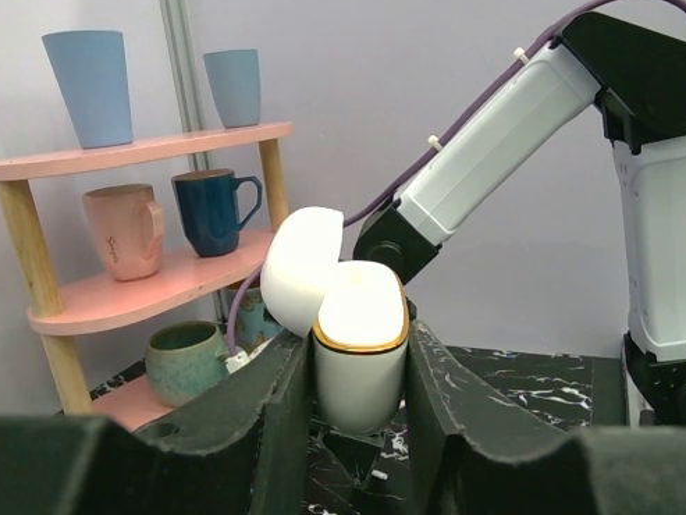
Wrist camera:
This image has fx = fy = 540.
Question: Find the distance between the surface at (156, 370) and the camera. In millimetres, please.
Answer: Roughly 684 millimetres

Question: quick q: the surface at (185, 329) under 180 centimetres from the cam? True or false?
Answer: True

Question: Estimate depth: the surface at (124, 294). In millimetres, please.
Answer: Roughly 648 millimetres

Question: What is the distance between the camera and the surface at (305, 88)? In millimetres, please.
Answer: Roughly 898 millimetres

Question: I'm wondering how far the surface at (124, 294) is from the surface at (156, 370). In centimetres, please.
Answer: Roughly 10.7 centimetres

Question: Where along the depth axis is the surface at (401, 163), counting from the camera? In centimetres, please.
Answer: Roughly 87.0 centimetres

